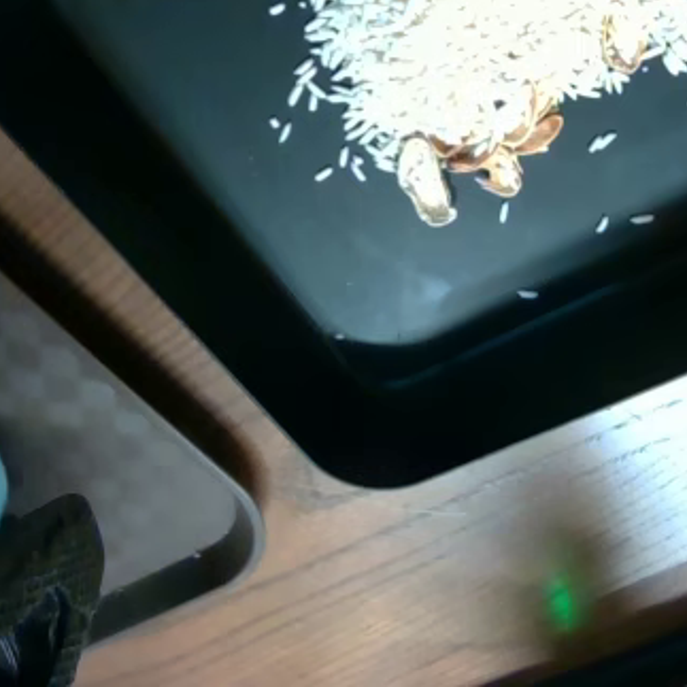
**Question:** The black tray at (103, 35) — how much sideways and how much up or down to line up? No need to be exact.
**Answer:** Left 0.09 m and up 0.06 m

**Question:** Along the gripper's pointing direction, would the black tray lie beyond a 0.09 m advance? (yes/no)
**Answer:** Yes

